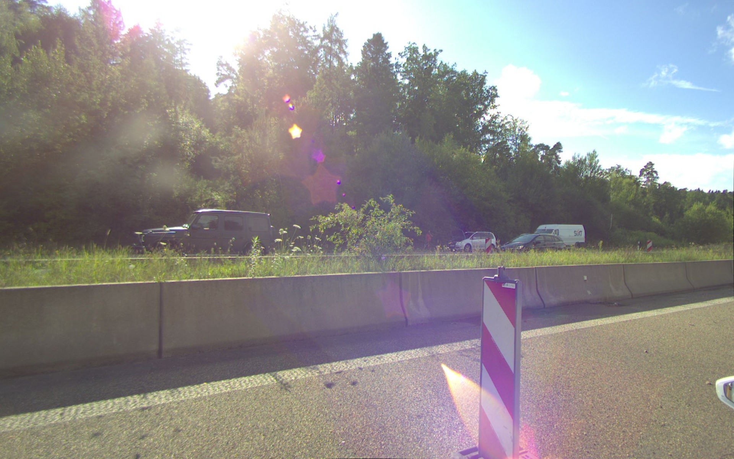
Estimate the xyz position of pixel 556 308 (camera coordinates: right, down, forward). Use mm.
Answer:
(3767, 1475, 7596)

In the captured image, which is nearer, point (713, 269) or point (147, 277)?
point (147, 277)

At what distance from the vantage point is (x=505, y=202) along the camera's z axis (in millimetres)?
40055

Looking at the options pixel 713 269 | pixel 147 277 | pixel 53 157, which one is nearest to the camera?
pixel 147 277

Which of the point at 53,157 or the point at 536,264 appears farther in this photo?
the point at 53,157

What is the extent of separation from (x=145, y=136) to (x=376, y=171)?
55.9ft

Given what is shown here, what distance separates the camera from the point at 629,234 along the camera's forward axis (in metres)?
53.6

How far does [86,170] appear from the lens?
73.5 feet

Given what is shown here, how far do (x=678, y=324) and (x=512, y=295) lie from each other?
267 centimetres

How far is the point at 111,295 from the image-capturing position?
4.29 m

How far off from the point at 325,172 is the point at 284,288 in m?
25.4

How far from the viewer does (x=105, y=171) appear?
19.0m

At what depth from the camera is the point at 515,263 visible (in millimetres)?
8421

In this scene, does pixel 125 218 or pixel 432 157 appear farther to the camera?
pixel 432 157

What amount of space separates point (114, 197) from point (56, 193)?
2.80m

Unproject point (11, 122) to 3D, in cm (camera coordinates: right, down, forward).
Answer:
(-1979, -583, 2079)

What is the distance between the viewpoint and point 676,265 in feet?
37.5

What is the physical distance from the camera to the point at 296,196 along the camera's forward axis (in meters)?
29.1

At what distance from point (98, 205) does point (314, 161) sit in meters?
14.9

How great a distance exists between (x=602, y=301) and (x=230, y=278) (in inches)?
311

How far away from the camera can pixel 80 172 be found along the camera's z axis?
22.5 meters

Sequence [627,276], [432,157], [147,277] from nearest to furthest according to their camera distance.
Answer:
[147,277] → [627,276] → [432,157]

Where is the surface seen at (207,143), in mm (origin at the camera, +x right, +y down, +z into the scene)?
(-16147, -8478, 37351)
